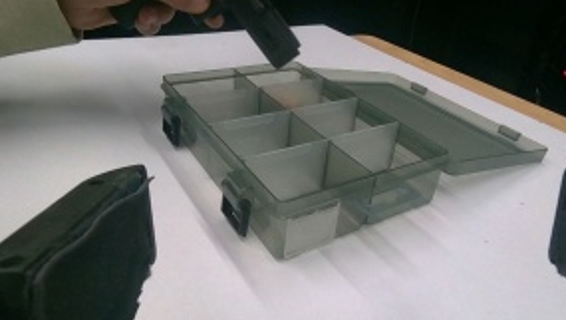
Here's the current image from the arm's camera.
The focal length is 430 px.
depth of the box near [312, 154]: 0.276 m
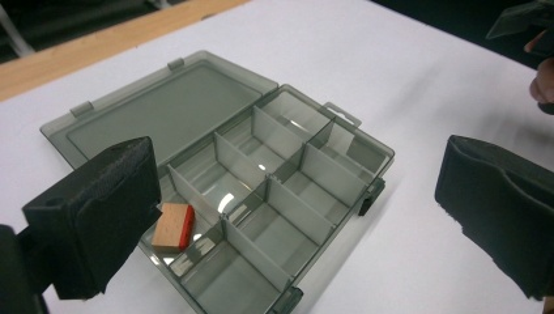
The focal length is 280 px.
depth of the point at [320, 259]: 0.228 m
